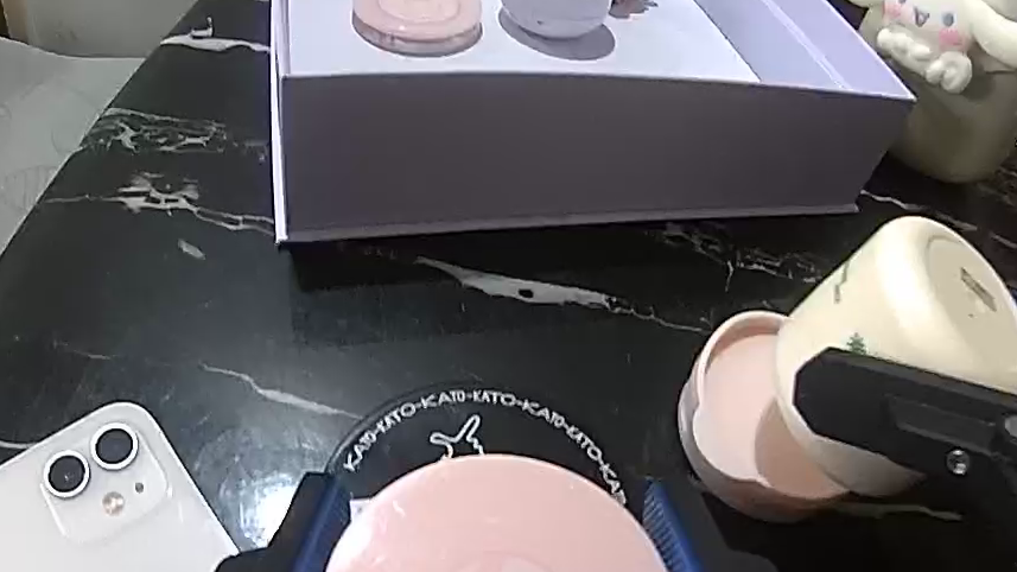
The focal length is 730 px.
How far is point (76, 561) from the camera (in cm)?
13.6
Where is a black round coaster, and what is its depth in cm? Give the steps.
Location: (432, 424)
Endpoints: (344, 439), (599, 446)
Size in pixels = sqrt((599 - 344)^2 + (446 - 439)^2) = 255 px
Real size: about 5.4 cm
Distance = focal length * real size / size in pixels = 730 * 5.4 / 255 = 15.5 cm
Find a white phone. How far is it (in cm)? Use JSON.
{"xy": [95, 531], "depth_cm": 14.2}
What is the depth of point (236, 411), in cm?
17.7
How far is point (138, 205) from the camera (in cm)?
21.4
